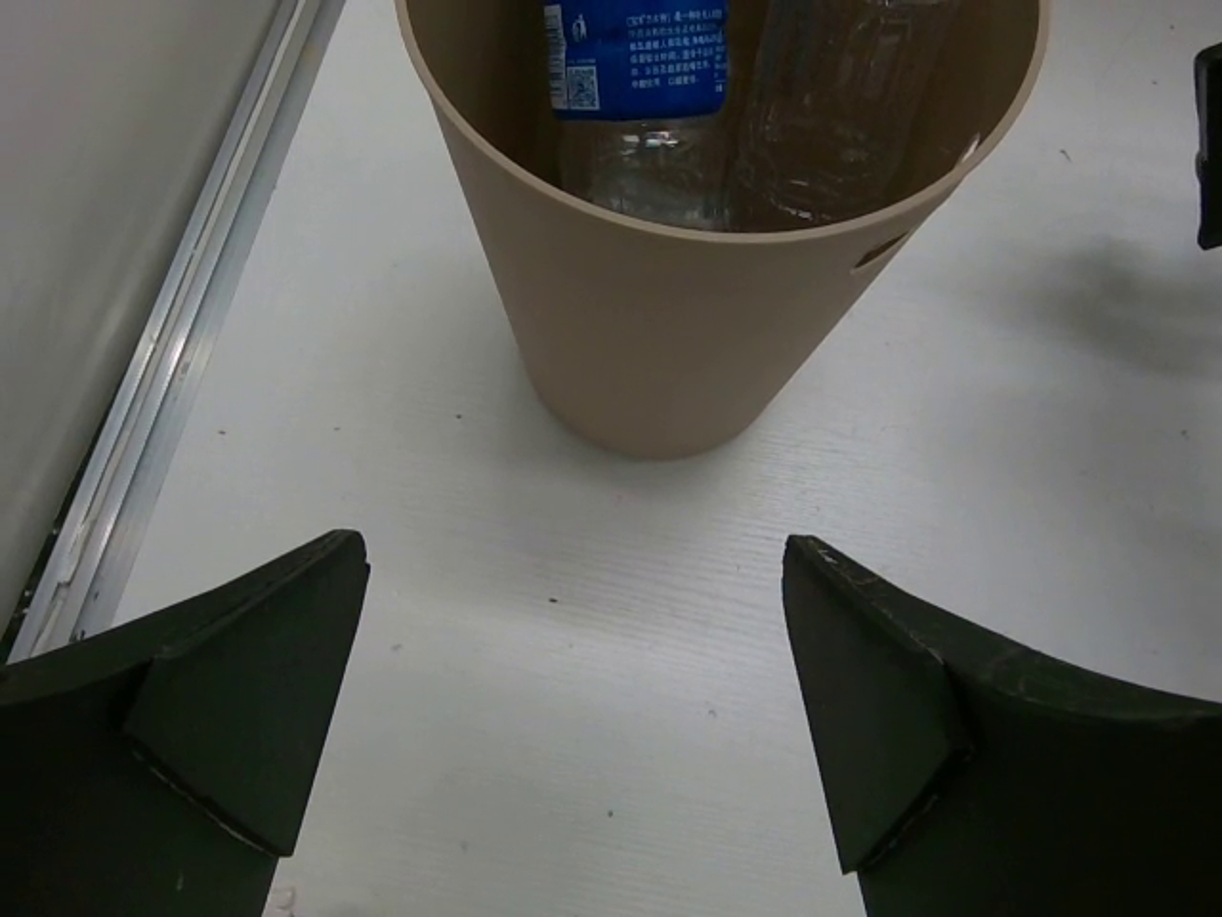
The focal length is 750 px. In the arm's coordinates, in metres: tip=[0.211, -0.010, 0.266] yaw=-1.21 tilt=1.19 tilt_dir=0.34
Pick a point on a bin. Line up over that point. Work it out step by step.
Bin: at (669, 344)
Going straight down, the gripper lands at: (568, 645)
Gap right in the image ≈ 0.033 m
Gap up in the image ≈ 0.091 m
Image right, in the arm's axes = (cos(yaw), sin(yaw)) = (cos(-1.21), sin(-1.21)) = (0.353, -0.936)
Image up, in the arm's axes = (-sin(yaw), cos(yaw)) = (0.936, 0.353)
Move = gap right · image right + gap up · image up = 0.033 · (0.353, -0.936) + 0.091 · (0.936, 0.353) = (0.097, 0.001) m
New position = tip + move = (0.211, -0.010) + (0.097, 0.001) = (0.308, -0.009) m
Distance to move = √(0.097² + 0.001²) = 0.097 m
Lined up already (within 0.02 m)? 0.097 ≥ 0.02, so no
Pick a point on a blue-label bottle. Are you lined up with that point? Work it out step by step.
Blue-label bottle: at (640, 46)
Going straight down, the gripper lands at: (568, 645)
Gap right in the image ≈ 0.019 m
Gap up in the image ≈ 0.166 m
Image right, in the arm's axes = (cos(yaw), sin(yaw)) = (cos(-1.21), sin(-1.21)) = (0.353, -0.936)
Image up, in the arm's axes = (-sin(yaw), cos(yaw)) = (0.936, 0.353)
Move = gap right · image right + gap up · image up = 0.019 · (0.353, -0.936) + 0.166 · (0.936, 0.353) = (0.162, 0.041) m
New position = tip + move = (0.211, -0.010) + (0.162, 0.041) = (0.373, 0.031) m
Distance to move = √(0.162² + 0.041²) = 0.167 m
Lined up (within 0.02 m)? 0.167 ≥ 0.02, so no
